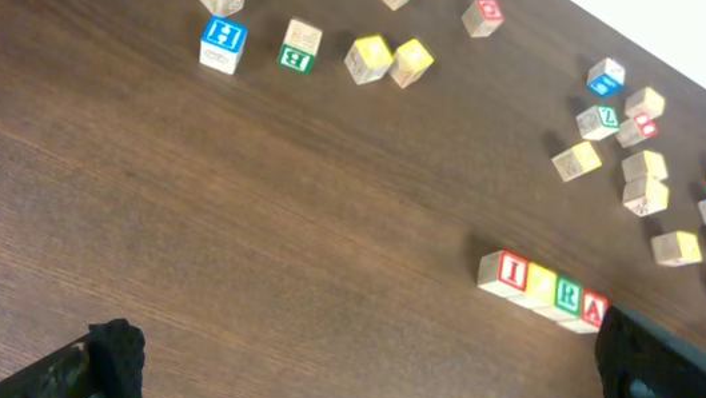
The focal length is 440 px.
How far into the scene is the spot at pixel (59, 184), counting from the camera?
11.7 inches.
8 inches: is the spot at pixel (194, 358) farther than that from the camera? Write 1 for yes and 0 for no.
1
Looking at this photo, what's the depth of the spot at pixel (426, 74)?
17.9 inches.
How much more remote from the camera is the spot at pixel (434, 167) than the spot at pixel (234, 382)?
4.7 inches.
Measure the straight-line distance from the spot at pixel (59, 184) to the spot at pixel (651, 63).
29.6 inches.
